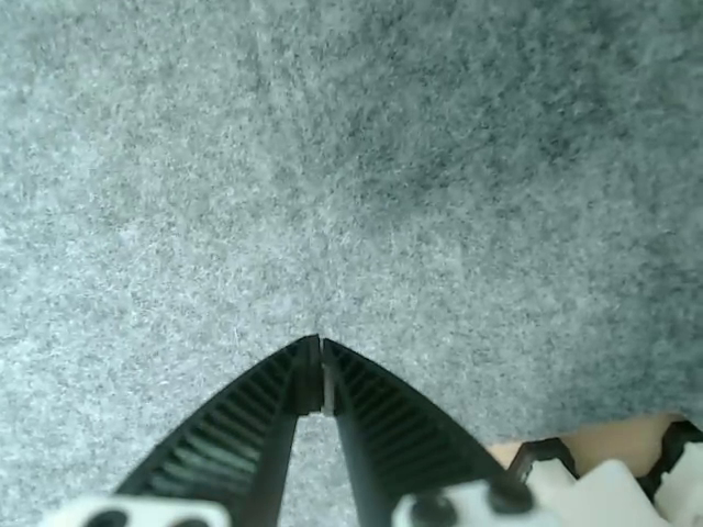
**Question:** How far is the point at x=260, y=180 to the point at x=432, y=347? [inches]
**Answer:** Around 3.3 inches

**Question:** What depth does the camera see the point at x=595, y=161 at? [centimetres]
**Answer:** Around 15.6 centimetres

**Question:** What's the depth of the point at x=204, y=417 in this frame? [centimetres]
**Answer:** Around 9.8 centimetres

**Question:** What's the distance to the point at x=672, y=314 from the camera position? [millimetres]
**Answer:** Around 170 millimetres

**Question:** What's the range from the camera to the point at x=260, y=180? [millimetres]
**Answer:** Around 164 millimetres

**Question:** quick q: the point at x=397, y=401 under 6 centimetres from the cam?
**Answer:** No

